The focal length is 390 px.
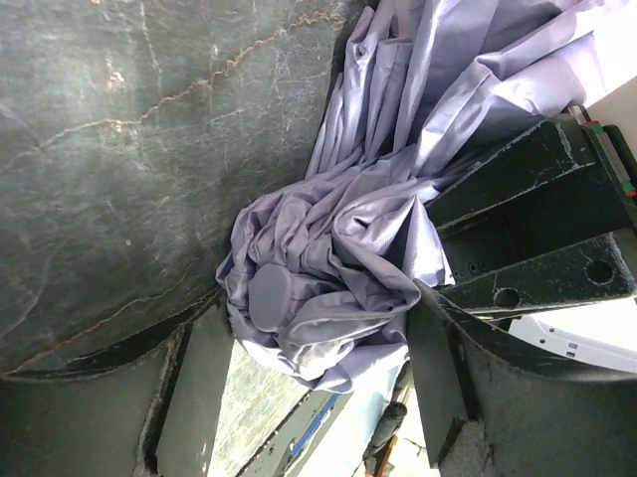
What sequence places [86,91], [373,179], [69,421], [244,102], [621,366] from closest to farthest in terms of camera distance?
[69,421], [86,91], [244,102], [373,179], [621,366]

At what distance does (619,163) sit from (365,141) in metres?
0.094

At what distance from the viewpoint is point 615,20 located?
0.140m

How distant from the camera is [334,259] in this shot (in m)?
0.129

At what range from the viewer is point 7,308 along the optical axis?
0.079 meters

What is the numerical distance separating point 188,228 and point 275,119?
0.161 feet

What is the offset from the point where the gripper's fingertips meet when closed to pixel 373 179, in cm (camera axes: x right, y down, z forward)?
(2.2, -4.4, 1.0)

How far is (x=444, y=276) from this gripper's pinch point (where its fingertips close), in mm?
48

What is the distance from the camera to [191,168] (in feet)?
0.362

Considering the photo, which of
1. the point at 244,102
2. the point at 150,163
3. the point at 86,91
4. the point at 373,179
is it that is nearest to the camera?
the point at 86,91

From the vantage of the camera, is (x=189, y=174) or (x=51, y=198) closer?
(x=51, y=198)

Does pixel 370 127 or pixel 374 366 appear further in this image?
pixel 370 127

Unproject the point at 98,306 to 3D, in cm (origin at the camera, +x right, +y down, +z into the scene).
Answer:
(-5.8, 1.7, 9.9)

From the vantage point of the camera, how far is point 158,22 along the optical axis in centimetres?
8.5

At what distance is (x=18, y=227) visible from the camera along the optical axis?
7.5cm

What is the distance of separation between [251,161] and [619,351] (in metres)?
0.448

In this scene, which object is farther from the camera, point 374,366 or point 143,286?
point 374,366

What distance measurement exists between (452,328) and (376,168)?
0.281 ft

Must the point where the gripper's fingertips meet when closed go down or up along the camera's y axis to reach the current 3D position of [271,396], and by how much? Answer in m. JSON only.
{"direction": "down", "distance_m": 0.075}

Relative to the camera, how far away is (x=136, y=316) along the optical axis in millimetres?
112

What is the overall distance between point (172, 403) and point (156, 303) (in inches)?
1.61

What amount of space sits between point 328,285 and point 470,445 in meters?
0.064

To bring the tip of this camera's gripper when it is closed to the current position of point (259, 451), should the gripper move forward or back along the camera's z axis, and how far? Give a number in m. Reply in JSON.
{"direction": "forward", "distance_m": 0.103}

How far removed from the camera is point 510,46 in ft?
0.449

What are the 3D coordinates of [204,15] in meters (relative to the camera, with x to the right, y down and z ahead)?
(-0.030, -0.055, 0.095)

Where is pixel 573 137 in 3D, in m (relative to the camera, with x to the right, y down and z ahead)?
(0.084, -0.034, 0.130)

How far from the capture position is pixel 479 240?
18.8 cm
